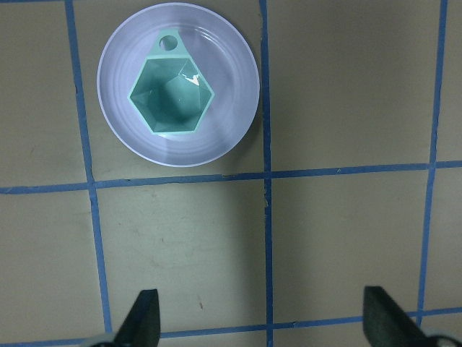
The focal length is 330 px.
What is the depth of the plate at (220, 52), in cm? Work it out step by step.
Actual span ≈ 20.2 cm
Edge pixels: (97, 84), (259, 84)
Span in pixels = 259 − 97 = 162 px
Distance from the camera = focal length × actual span / span in pixels = 330 × 20.2 / 162 = 41.1 cm
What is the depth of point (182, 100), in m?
0.441
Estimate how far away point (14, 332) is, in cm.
49.2
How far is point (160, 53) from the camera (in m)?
0.336
